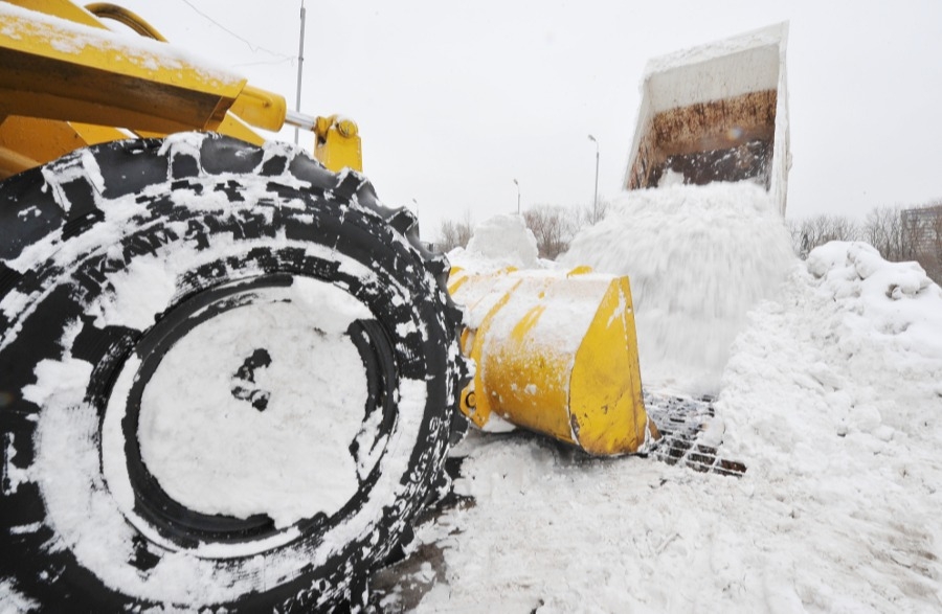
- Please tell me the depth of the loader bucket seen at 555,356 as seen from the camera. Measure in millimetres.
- Approx. 3576 millimetres.
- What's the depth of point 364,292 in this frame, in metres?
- Approx. 2.480 metres.
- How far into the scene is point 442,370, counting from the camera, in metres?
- Approx. 2.676 metres.
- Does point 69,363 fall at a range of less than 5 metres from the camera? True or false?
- True.
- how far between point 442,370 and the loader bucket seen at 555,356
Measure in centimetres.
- Approx. 112.1 centimetres.
